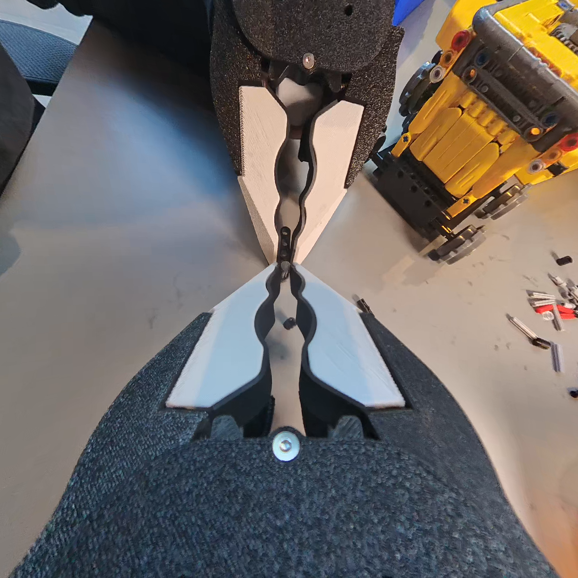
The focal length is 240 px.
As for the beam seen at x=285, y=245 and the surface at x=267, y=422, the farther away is the beam seen at x=285, y=245.
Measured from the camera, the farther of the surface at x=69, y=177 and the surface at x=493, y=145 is the surface at x=69, y=177.
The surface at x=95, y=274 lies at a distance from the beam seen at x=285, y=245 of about 5 inches.
